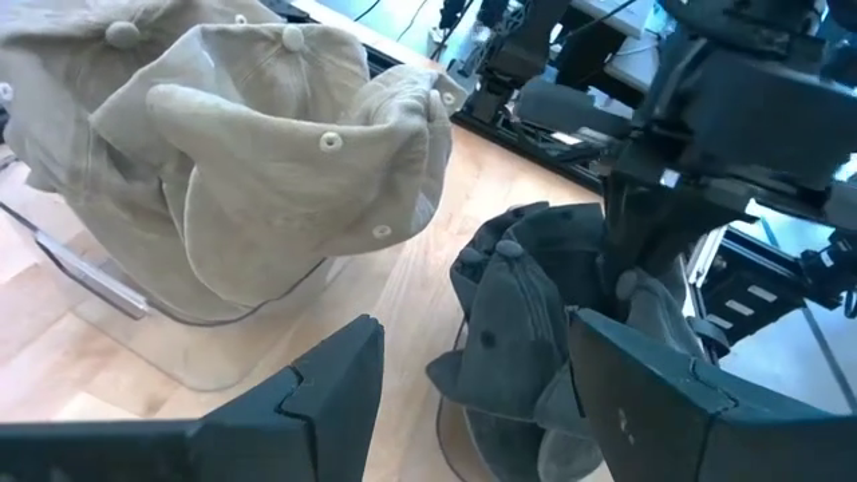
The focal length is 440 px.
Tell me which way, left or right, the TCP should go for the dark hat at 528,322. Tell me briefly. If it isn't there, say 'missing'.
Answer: Right, that's it.
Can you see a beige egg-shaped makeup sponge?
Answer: no
